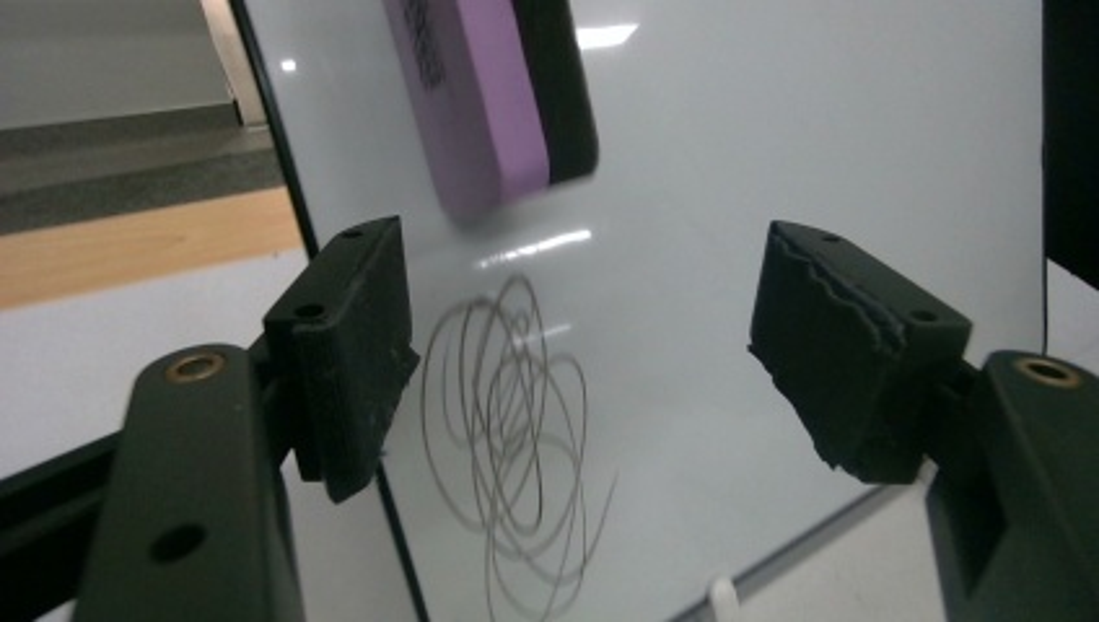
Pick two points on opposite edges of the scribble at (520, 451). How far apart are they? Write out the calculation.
Physical span ≈ 5.4 cm
Edge pixels: (437, 479), (587, 429)
Span in the image = √((587 - 437)² + (479 - 429)²) = 158 px
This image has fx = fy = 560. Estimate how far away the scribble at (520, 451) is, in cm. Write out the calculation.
Distance from the camera = focal length · physical span / span in the image = 560 · 5.4 / 158 = 19.1 cm
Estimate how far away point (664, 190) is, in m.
0.203
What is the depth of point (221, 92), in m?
1.347
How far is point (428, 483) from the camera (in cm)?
17.5
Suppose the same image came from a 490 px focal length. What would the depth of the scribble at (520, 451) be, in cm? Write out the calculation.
Distance from the camera = focal length · physical span / span in the image = 490 · 5.4 / 158 = 16.7 cm
